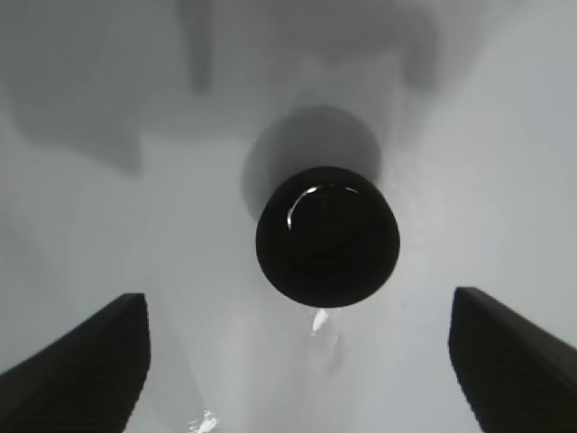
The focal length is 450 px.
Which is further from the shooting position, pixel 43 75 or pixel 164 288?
pixel 164 288

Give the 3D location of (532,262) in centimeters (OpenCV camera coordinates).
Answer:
(11.0, 2.8, 20.5)

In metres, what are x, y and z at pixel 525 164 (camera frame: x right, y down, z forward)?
(0.099, -0.015, 0.190)

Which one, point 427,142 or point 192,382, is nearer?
point 427,142

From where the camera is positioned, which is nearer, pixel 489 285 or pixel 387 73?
pixel 387 73

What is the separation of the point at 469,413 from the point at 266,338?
11.3 centimetres

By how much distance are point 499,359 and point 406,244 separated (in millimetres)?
109

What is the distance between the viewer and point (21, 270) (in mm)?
212

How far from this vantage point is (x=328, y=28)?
0.174 m

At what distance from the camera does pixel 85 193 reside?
19.8 centimetres

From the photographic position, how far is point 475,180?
0.193 metres

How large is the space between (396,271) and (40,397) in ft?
0.532

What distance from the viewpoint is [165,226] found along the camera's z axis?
203 millimetres

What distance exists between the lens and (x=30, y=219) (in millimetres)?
203

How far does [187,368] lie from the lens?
22.9 centimetres

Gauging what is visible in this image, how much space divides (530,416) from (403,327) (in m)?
0.135

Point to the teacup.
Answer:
[327, 237]

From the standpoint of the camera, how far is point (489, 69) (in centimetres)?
17.8
